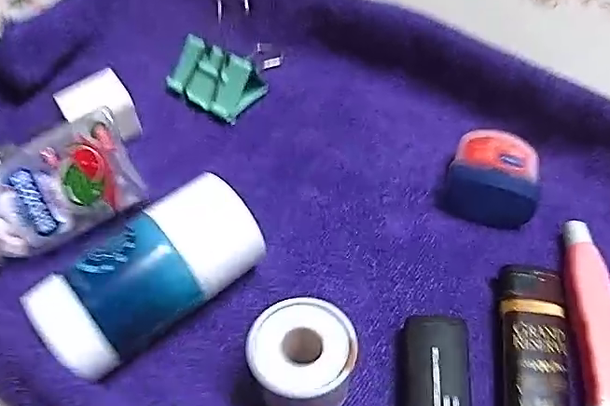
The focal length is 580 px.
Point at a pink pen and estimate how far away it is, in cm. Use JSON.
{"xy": [598, 335], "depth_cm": 17.5}
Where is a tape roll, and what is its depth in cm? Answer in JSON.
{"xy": [301, 358], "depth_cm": 16.7}
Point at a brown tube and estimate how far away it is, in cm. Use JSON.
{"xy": [537, 363], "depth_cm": 17.2}
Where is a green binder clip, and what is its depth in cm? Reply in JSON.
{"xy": [217, 76], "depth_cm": 24.4}
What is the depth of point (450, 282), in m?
0.20
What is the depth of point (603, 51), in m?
0.29
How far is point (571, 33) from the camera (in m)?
0.29
